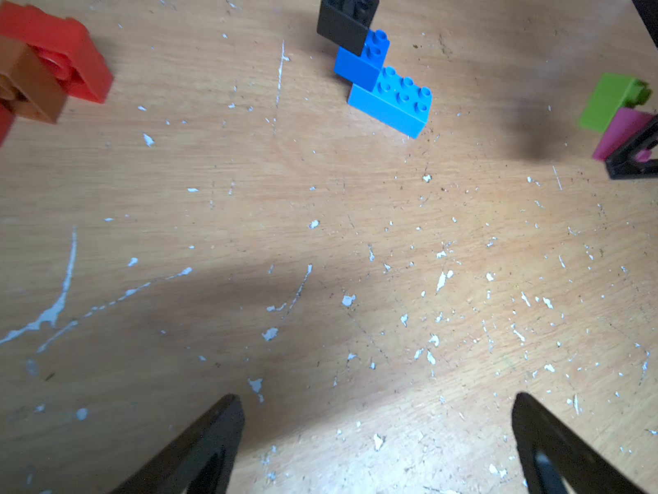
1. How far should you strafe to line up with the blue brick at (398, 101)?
From here, 2.2 cm to the right.
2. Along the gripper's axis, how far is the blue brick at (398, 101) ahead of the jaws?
Approximately 17.7 cm.
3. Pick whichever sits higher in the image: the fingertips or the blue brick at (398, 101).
The blue brick at (398, 101) is higher in the image.
